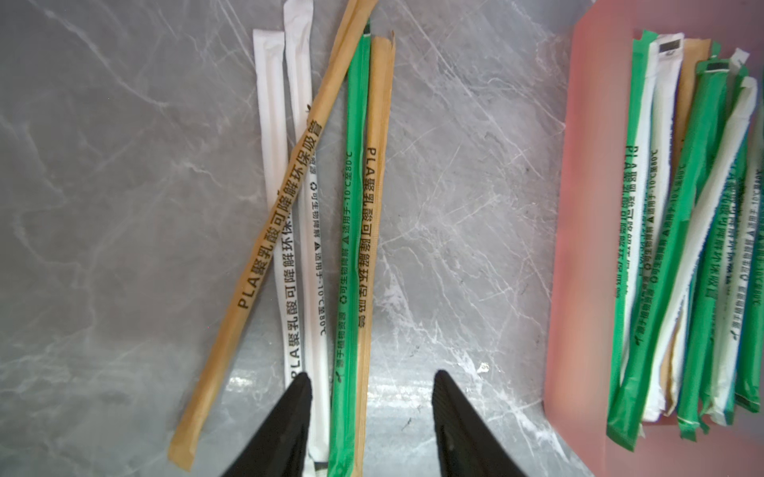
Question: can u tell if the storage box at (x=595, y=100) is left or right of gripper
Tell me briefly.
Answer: Right, I think.

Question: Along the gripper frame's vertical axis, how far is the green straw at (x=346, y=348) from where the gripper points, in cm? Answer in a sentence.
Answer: It's 2.3 cm down.

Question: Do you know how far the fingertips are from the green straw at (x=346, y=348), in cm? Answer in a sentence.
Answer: It's 4.5 cm.

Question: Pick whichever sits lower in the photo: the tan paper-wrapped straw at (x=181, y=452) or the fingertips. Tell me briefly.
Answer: The tan paper-wrapped straw at (x=181, y=452) is lower in the photo.

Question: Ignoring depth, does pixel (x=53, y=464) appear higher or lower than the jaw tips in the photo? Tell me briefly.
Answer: In the photo, pixel (x=53, y=464) appears lower than the jaw tips.

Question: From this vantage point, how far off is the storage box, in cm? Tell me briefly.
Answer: Roughly 15.2 cm from the viewpoint.

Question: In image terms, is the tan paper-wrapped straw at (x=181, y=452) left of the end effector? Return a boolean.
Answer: True

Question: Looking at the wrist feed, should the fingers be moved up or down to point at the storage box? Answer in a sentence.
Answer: Nudge it up.

